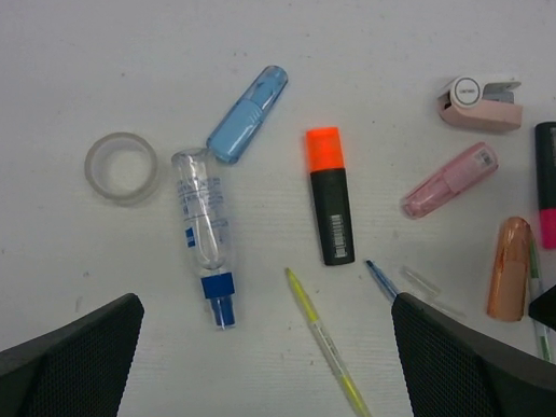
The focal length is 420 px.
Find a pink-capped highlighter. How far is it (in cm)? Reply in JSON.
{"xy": [477, 161], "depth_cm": 33.1}
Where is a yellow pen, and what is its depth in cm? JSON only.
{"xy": [324, 341], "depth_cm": 32.2}
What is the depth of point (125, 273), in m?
0.314
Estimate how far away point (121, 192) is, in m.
0.312
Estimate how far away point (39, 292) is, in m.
0.307
